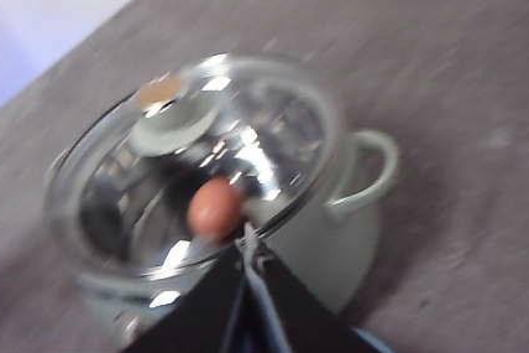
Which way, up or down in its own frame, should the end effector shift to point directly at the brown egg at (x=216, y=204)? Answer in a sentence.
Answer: In the gripper's own frame, the vertical direction toward the brown egg at (x=216, y=204) is down.
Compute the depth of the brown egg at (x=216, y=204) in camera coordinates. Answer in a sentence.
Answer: The depth of the brown egg at (x=216, y=204) is 0.462 meters.
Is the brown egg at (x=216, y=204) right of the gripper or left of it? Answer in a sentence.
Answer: Aligning the TCP with the brown egg at (x=216, y=204) requires a shift to the left.
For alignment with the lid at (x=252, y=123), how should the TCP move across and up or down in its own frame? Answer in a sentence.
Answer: In the end effector's frame, pointing the fingers straight at the lid at (x=252, y=123) calls for a shift of 0.003 meters right and 0.092 meters down.
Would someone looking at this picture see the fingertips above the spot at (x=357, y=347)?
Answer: Yep.
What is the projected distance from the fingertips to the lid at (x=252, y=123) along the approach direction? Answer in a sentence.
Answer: The axial distance from the jaws to the lid at (x=252, y=123) is 0.379 meters.
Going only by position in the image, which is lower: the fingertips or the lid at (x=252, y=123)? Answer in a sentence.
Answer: The fingertips are lower in the image.
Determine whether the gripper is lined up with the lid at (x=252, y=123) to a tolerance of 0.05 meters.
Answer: Nope
